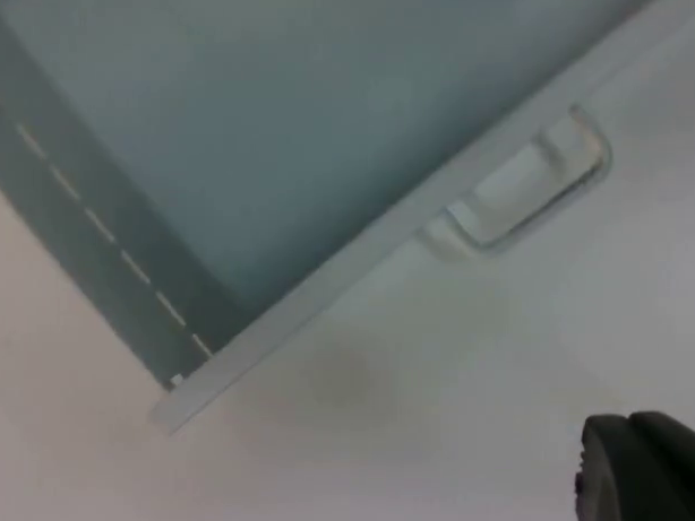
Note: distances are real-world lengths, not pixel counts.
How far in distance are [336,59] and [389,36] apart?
2.6 centimetres

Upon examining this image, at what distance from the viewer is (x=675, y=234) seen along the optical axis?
11.37 inches

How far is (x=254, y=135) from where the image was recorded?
0.326 meters

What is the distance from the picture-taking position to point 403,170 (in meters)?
0.310

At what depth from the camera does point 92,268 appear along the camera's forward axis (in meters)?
0.334

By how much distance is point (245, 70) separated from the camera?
329 millimetres

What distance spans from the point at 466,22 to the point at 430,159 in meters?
0.064

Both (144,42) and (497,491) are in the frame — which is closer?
(497,491)

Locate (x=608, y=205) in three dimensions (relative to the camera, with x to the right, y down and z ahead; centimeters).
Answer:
(11.0, -2.3, 29.5)

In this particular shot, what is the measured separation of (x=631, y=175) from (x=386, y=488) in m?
0.170

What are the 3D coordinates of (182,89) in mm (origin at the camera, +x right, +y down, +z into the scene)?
(-78, -81, 334)

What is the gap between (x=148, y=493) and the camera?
32.0 cm

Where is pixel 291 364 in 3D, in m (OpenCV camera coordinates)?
(-0.025, 0.047, 0.313)

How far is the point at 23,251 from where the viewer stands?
1.120 feet

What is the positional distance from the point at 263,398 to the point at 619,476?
0.768ft

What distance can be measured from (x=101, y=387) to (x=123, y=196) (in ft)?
0.299

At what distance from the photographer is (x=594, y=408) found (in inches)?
11.33

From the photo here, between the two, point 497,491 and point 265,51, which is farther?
point 265,51

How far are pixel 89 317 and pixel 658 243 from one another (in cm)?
25.7

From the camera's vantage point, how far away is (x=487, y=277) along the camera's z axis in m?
0.301

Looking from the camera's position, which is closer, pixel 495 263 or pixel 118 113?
pixel 495 263
